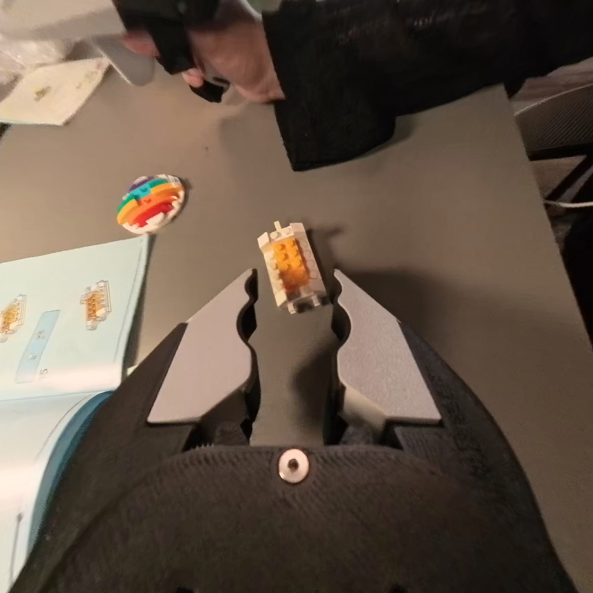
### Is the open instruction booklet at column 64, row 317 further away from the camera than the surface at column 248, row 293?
Yes.

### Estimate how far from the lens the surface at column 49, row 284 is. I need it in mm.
Approx. 214 millimeters.

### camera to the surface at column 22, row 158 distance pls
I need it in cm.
Approx. 30.3 centimeters.

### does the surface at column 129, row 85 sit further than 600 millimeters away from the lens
No.

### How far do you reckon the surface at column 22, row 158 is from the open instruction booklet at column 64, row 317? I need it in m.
Approx. 0.262 meters.

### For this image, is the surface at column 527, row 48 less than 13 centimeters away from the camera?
No.

